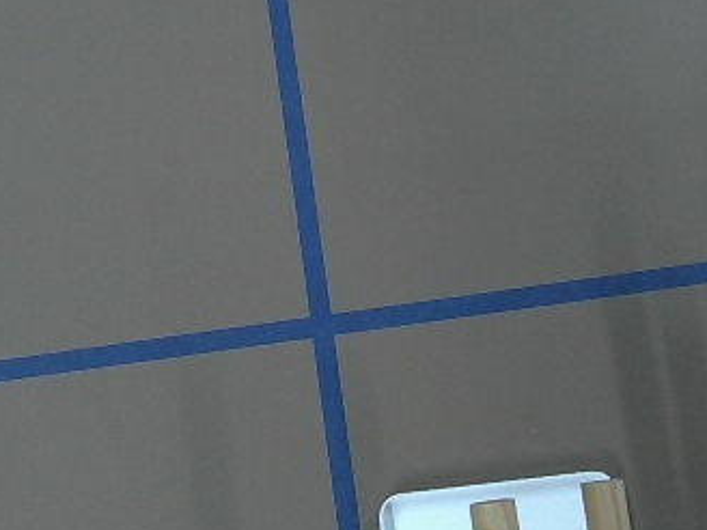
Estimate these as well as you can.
the depth at pixel (337, 412)? About 46.1 centimetres.
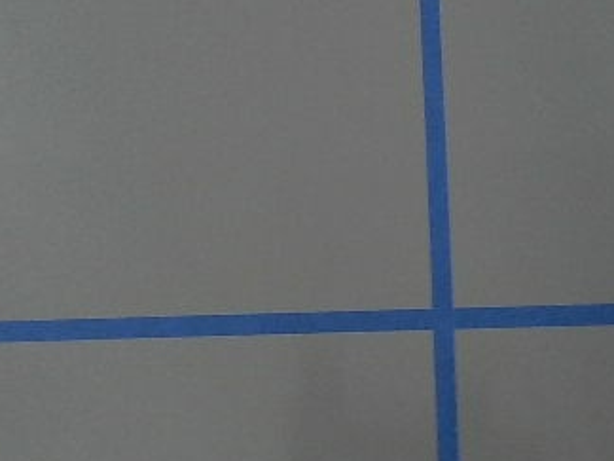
the depth at pixel (309, 31)? About 44.7 centimetres.
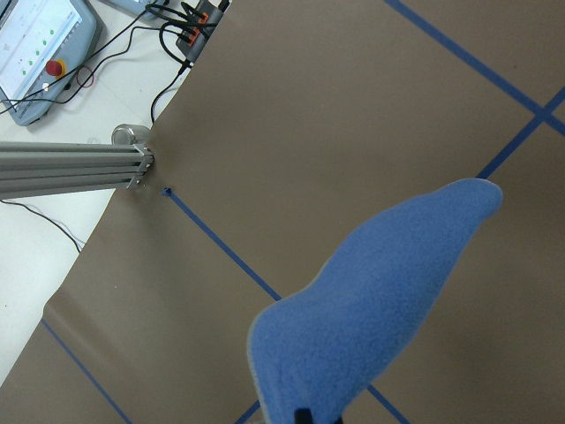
the depth at pixel (17, 233)? About 94.1 centimetres.
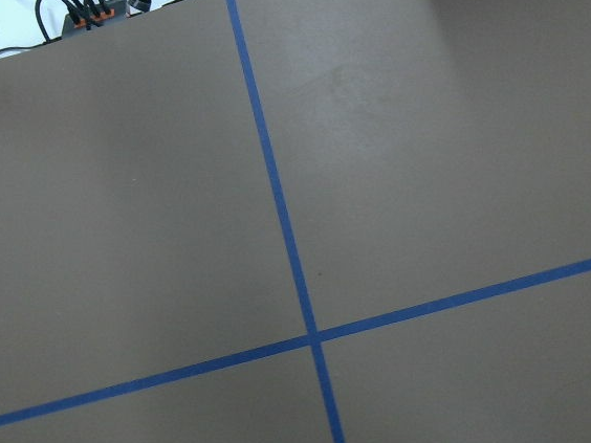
the depth at pixel (104, 243)? About 48.2 centimetres.
